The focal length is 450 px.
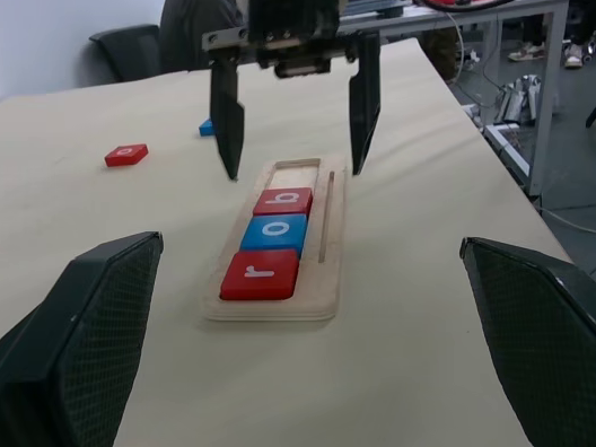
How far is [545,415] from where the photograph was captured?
73 millimetres

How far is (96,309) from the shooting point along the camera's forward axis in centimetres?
6.6

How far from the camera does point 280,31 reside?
8.24 inches

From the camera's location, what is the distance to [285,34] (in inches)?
8.28

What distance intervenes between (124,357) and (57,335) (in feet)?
0.070

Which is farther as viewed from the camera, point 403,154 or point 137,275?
point 403,154

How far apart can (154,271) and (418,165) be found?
0.889 ft

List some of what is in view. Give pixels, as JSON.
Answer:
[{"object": "blue block", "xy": [207, 126]}]

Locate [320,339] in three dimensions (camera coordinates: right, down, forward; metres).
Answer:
(0.009, 0.049, 0.188)

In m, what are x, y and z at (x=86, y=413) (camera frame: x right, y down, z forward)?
(-0.031, 0.028, 0.064)

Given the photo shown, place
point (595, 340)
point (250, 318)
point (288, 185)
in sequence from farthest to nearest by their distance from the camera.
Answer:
point (288, 185)
point (250, 318)
point (595, 340)

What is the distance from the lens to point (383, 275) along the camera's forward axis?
222mm

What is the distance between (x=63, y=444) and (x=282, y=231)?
0.622 ft

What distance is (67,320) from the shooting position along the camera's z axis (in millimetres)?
62

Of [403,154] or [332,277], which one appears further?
[403,154]

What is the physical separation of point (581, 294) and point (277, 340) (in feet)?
0.447

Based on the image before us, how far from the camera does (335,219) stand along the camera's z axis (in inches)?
10.45

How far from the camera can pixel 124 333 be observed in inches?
3.12
